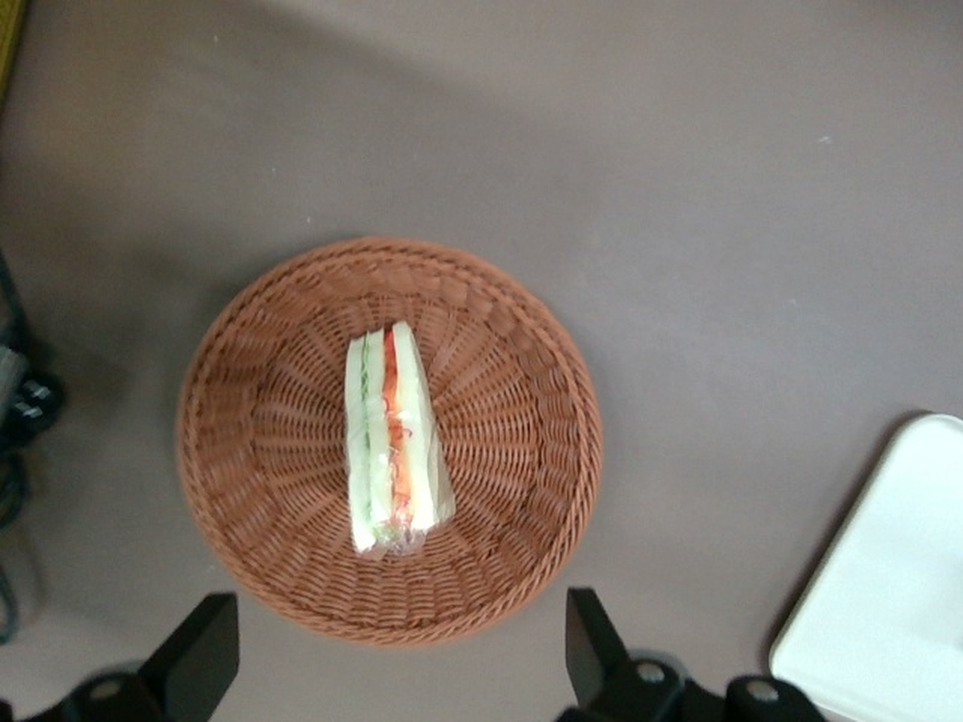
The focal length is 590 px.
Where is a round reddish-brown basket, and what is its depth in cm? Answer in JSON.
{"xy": [262, 397], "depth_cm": 43.6}
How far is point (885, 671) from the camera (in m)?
0.49
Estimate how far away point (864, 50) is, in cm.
41.6
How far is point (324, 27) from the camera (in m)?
0.41
